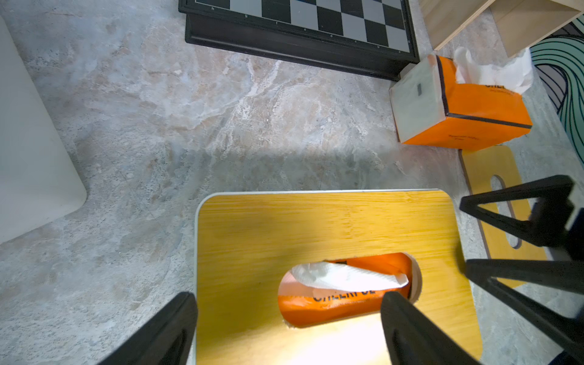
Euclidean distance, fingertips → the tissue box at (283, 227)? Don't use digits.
six centimetres
